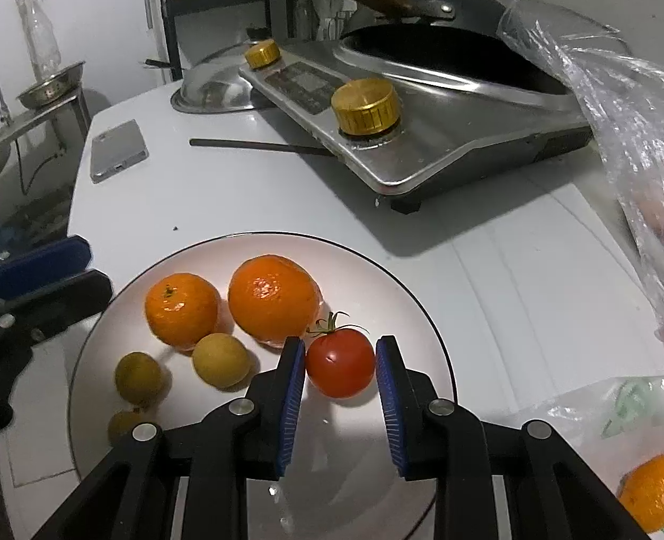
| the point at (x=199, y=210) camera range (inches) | 9.8 |
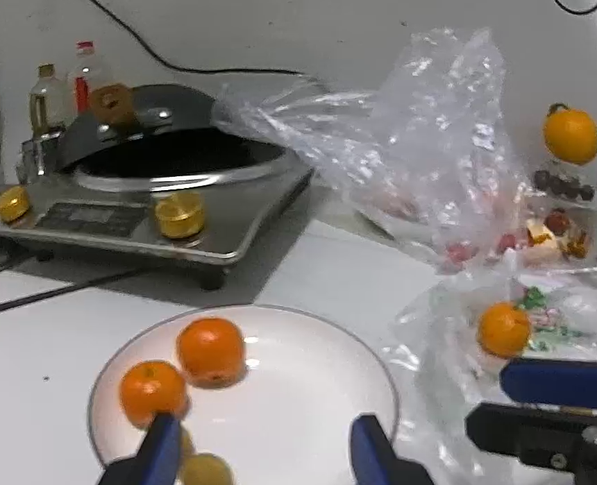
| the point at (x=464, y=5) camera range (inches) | 24.3 |
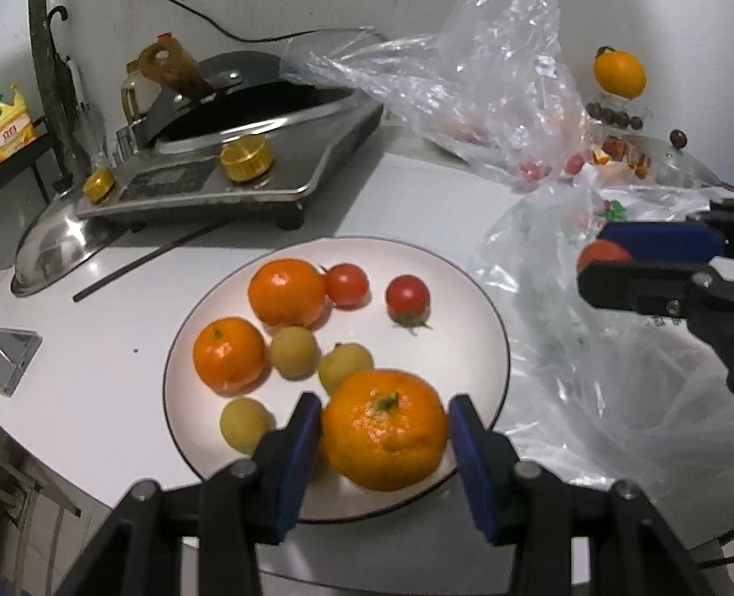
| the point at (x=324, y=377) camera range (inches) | 6.2 |
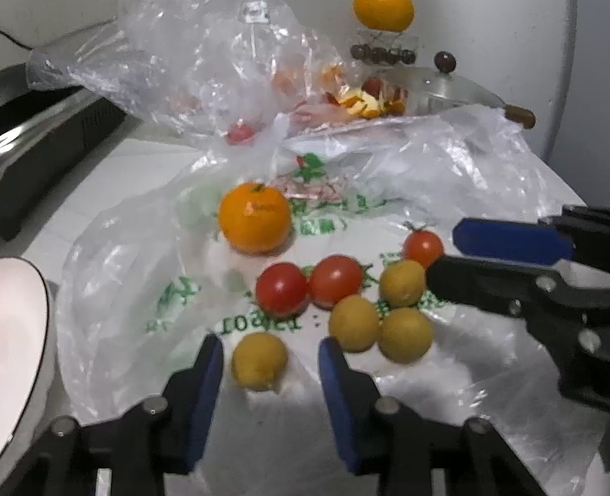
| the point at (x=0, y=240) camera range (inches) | 8.4 |
